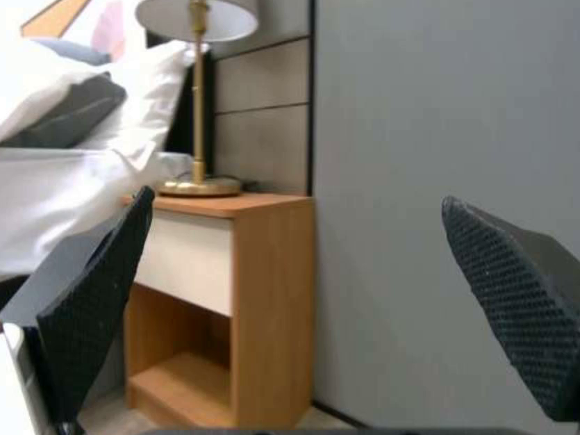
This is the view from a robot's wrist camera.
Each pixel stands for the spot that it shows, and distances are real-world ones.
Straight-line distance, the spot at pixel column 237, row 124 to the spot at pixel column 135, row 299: 478mm.
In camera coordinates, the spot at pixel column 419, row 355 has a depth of 756mm.
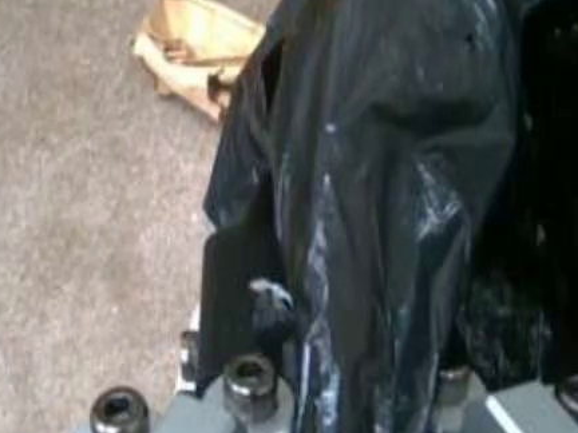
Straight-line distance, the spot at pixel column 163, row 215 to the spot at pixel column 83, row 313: 88mm.
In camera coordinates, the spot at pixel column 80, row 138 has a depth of 575mm.
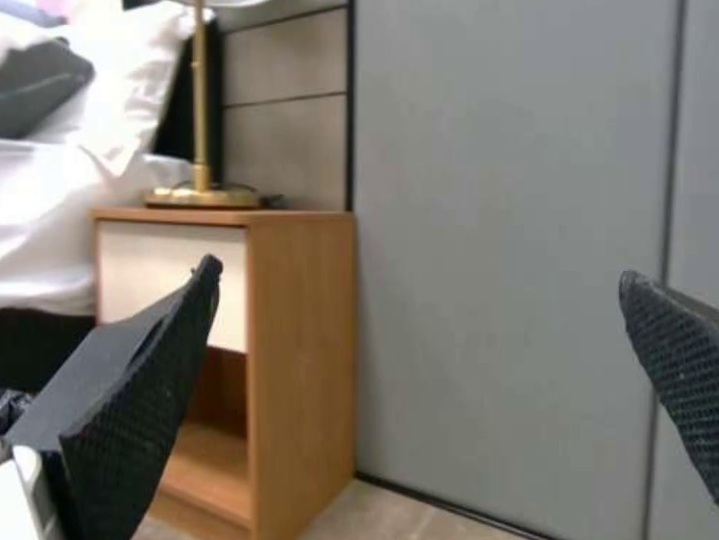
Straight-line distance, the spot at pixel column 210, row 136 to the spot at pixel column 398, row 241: 528mm.
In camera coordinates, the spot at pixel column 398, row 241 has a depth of 917mm.
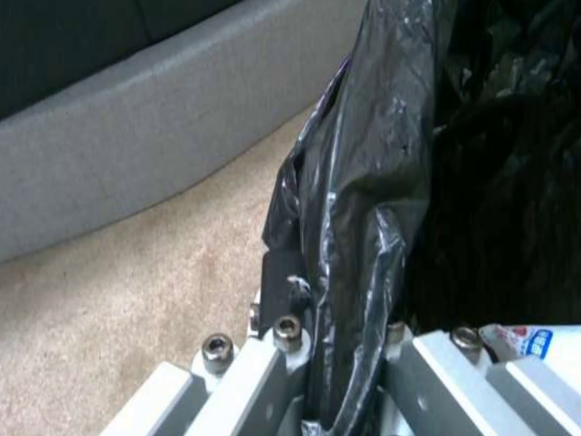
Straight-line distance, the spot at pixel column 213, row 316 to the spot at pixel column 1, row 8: 362mm.
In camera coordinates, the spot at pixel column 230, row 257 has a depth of 527mm.
